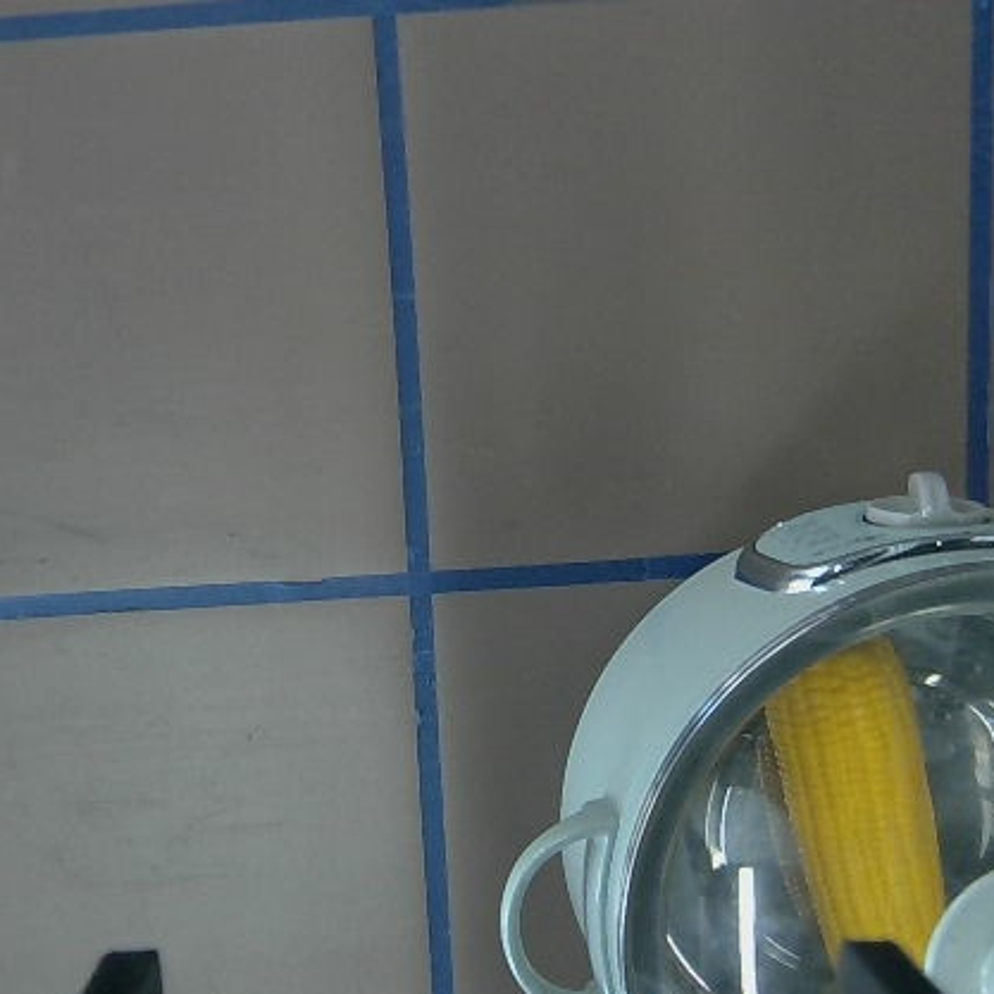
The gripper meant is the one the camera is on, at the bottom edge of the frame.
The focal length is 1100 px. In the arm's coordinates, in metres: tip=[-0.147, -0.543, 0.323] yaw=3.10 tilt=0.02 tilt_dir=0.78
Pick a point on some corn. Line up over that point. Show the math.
Corn: at (854, 790)
Spot straight below the gripper: (444, 618)
Gap right in the image ≈ 0.145 m
Gap up in the image ≈ -0.050 m
Image right, in the arm's axes = (cos(yaw), sin(yaw)) = (cos(3.10), sin(3.10)) = (-0.999, 0.042)
Image up, in the arm's axes = (-sin(yaw), cos(yaw)) = (-0.042, -0.999)
Move = gap right × image right + gap up × image up = 0.145 × (-0.999, 0.042) + (-0.050) × (-0.042, -0.999) = (-0.143, 0.056) m
Target = tip + move = (-0.147, -0.543) + (-0.143, 0.056) = (-0.290, -0.487) m
Distance to move = √((-0.143)² + 0.056²) = 0.154 m
Lined up before the move (within 0.02 m)? 0.154 ≥ 0.02, so no
